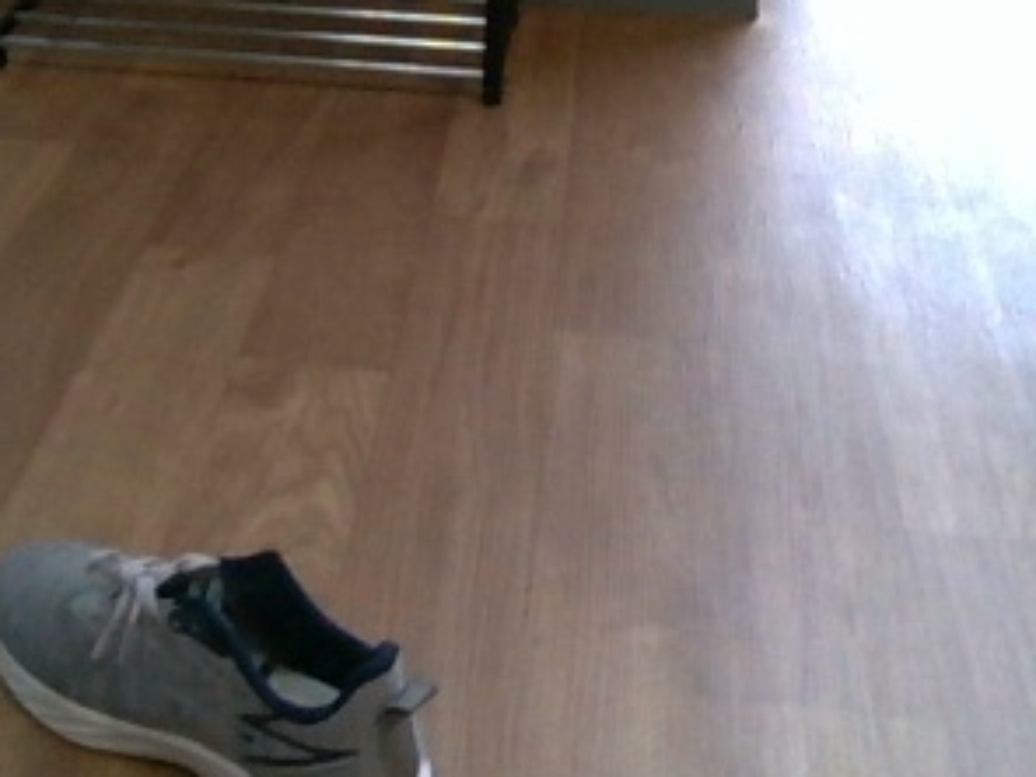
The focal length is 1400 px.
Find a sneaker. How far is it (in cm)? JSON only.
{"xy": [201, 663], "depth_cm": 62.8}
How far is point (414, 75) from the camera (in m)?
1.375
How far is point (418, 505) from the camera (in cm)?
85.5
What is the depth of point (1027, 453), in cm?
89.1
